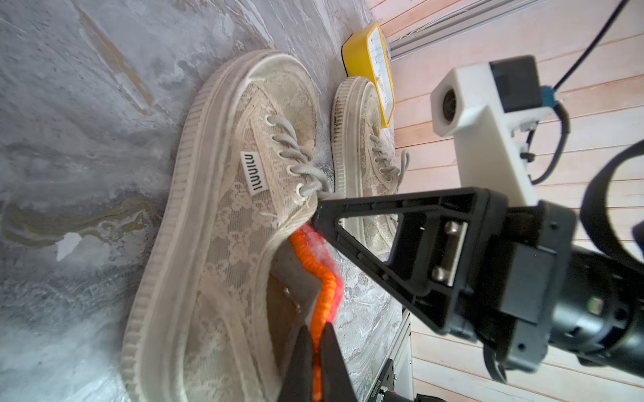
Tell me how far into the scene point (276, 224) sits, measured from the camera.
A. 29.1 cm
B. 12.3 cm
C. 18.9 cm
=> B.
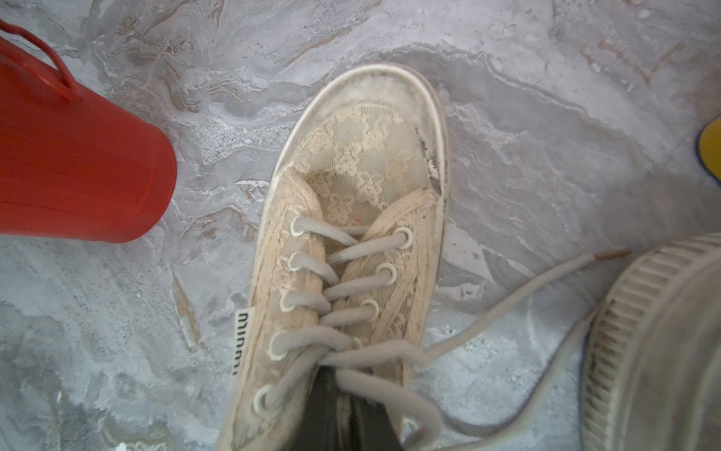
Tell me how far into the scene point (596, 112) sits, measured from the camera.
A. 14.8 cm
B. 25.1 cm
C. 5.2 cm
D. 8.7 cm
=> A.
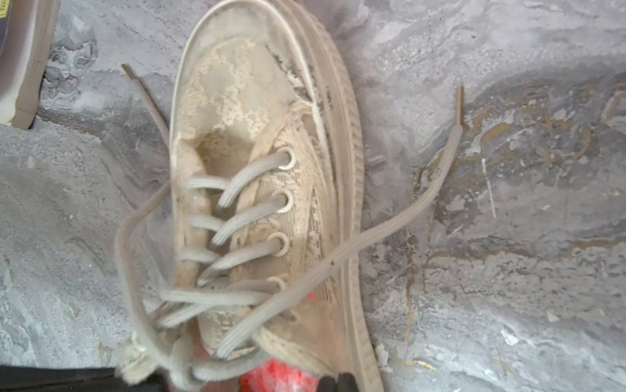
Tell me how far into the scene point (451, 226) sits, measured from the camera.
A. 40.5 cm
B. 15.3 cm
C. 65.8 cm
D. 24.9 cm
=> B.
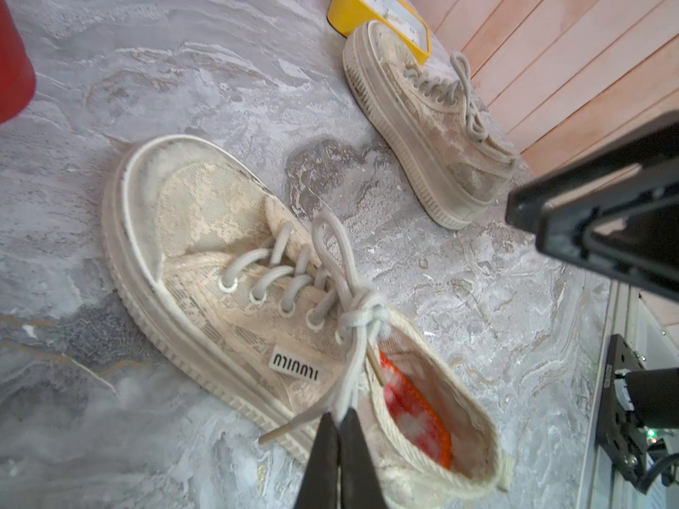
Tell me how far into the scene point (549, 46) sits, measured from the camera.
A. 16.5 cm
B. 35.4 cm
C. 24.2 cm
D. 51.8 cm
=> D.
